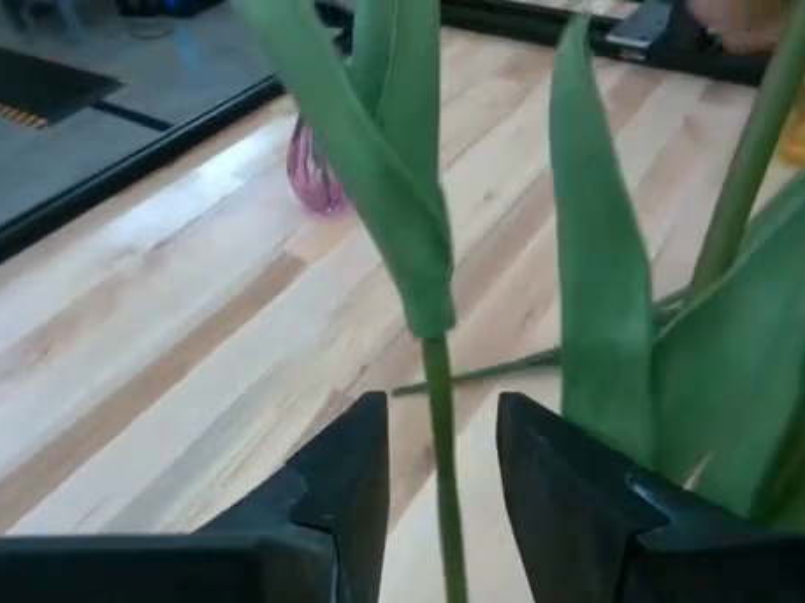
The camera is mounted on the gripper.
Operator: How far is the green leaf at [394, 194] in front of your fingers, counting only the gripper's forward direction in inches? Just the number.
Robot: 0.4
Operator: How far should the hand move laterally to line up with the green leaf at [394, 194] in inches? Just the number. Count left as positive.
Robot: 0.4
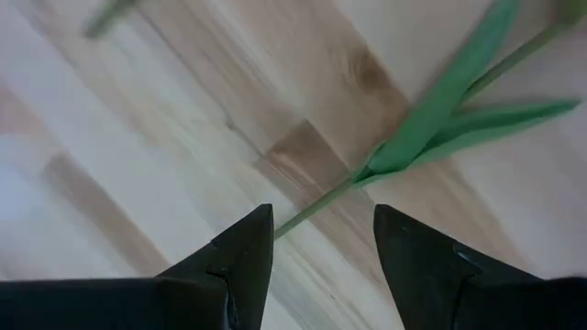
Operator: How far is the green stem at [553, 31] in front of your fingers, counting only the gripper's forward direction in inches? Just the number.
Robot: 1.4
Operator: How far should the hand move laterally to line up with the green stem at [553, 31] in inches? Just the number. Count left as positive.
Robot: -3.7
